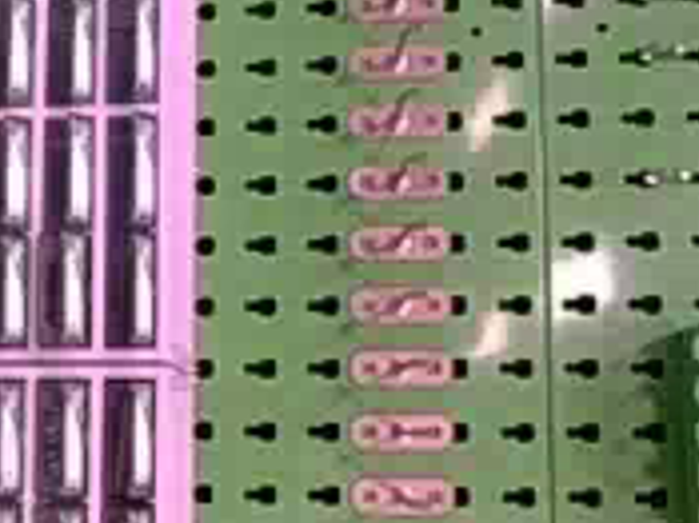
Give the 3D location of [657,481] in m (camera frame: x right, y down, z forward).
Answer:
(0.230, 0.169, 0.685)

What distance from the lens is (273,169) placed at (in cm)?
71.1

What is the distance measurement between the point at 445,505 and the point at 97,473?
284mm

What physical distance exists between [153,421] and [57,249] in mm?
128

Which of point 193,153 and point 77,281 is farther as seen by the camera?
point 193,153

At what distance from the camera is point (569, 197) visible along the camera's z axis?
72.3 centimetres

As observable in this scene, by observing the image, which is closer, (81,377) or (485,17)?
(81,377)

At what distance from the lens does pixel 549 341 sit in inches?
27.59

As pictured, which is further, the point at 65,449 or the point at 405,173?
the point at 405,173

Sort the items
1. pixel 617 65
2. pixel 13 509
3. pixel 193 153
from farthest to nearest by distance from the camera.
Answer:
pixel 617 65 → pixel 193 153 → pixel 13 509

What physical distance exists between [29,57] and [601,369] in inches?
18.81

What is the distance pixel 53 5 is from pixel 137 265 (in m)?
0.189

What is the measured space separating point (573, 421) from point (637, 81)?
0.902ft

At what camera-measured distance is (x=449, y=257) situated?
70.7 cm

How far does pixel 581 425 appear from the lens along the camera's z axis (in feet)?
2.260

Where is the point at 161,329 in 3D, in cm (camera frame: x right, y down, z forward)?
(-11.9, 4.3, 53.3)

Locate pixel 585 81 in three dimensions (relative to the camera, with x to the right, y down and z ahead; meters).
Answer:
(0.182, -0.140, 0.742)

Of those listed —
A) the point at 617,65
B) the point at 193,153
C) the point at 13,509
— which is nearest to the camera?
the point at 13,509

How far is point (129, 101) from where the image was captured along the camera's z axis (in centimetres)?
56.2

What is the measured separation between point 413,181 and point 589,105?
5.94 inches

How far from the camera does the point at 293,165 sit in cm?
71.3

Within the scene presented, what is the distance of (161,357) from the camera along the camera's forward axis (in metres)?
0.526

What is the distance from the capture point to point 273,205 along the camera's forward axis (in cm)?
70.6
